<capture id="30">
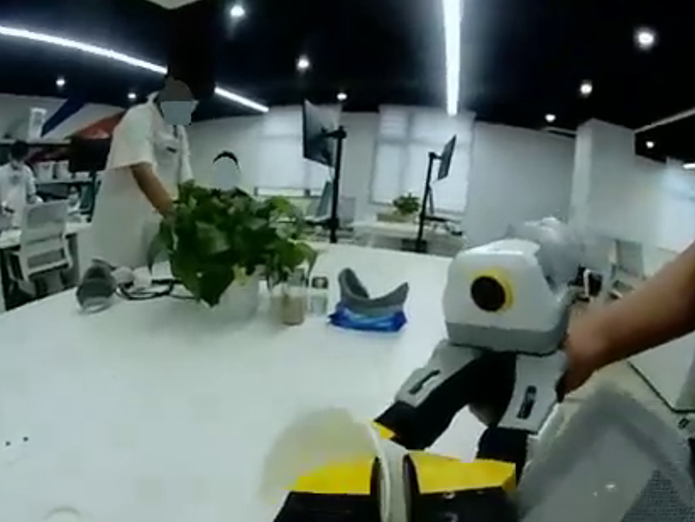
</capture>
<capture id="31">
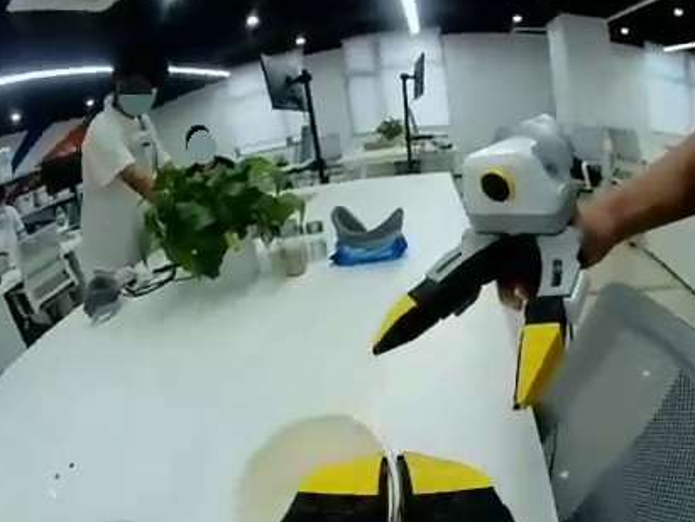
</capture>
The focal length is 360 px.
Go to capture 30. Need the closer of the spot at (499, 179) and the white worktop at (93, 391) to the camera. the white worktop at (93, 391)
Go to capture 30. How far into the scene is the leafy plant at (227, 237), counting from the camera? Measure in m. 0.72 m
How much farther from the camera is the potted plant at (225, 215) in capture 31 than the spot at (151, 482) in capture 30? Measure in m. 0.42 m
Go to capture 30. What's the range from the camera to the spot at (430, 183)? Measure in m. 3.11 m
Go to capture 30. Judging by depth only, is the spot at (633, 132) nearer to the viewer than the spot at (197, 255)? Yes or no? no
